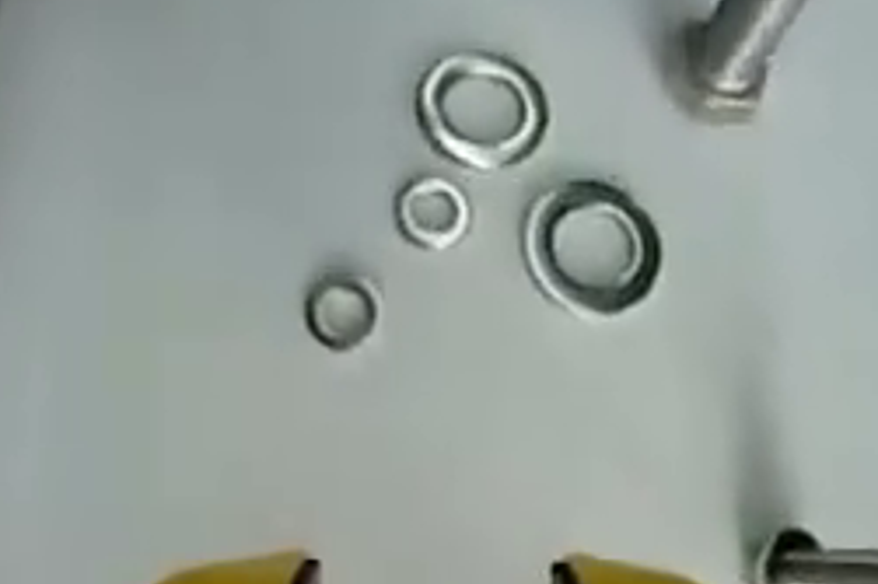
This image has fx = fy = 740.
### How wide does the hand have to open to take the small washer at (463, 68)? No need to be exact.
4 cm

